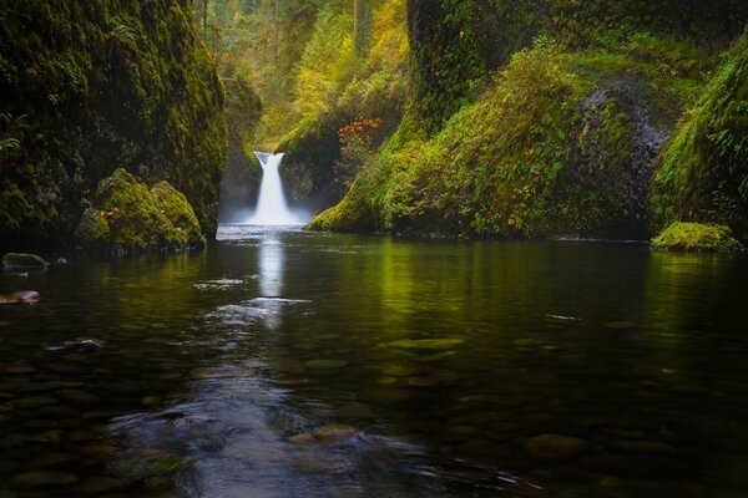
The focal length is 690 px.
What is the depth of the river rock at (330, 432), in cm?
267.0
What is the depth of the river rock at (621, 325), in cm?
508.2
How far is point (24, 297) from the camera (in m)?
6.227
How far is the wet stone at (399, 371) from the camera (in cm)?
366.2
